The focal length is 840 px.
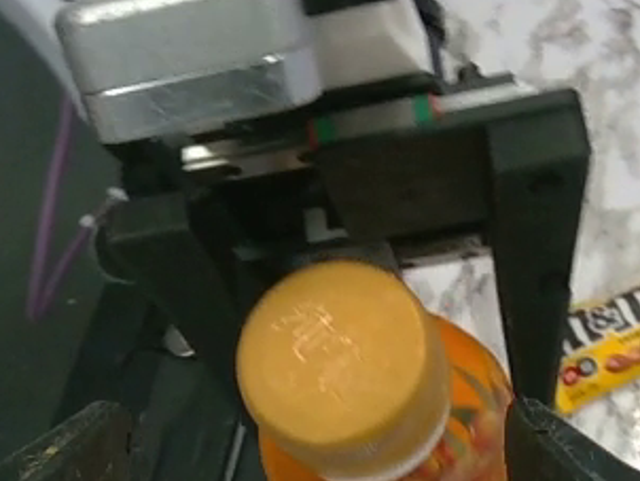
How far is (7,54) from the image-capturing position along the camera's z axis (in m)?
0.779

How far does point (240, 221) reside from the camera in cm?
23.2

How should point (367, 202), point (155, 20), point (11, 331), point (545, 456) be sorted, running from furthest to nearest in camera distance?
1. point (11, 331)
2. point (367, 202)
3. point (155, 20)
4. point (545, 456)

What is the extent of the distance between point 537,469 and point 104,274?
518mm

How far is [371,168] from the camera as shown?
0.642ft

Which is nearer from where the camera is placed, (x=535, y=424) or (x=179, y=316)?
(x=535, y=424)

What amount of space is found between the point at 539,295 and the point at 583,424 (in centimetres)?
29.6

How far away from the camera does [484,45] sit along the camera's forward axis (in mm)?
652

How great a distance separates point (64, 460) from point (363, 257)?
0.447ft

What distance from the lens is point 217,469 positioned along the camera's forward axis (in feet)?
1.665

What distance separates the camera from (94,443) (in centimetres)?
12.5

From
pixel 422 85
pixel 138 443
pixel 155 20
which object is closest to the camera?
pixel 155 20

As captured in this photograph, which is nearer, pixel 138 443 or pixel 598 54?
pixel 138 443

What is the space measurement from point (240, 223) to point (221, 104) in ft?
0.297

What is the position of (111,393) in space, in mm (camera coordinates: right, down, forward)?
(-139, 102, 552)

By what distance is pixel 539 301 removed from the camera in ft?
0.674

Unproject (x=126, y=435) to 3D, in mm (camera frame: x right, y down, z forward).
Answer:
(-34, 34, 146)

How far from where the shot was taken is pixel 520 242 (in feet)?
0.642

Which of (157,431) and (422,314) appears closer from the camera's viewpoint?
(422,314)

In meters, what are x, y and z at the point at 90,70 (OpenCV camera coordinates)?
(-0.038, -0.028, 0.143)

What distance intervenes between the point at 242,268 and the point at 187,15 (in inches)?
3.85

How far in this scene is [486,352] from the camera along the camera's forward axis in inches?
7.77
